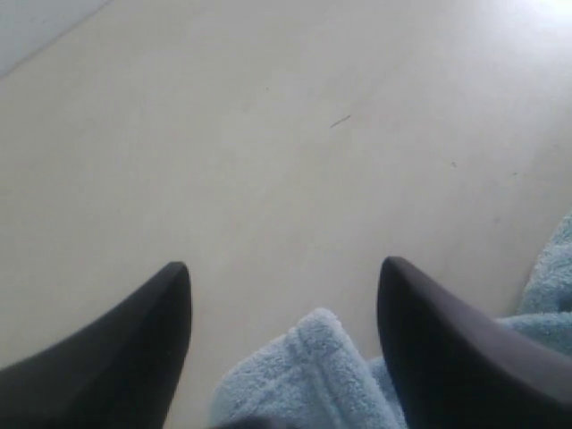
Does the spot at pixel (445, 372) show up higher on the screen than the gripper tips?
No.
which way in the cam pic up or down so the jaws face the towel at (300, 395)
Down.
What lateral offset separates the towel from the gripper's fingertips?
0.6 cm to the right.
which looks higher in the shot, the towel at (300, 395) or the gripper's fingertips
The gripper's fingertips.
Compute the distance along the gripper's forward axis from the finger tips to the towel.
~5.8 cm.
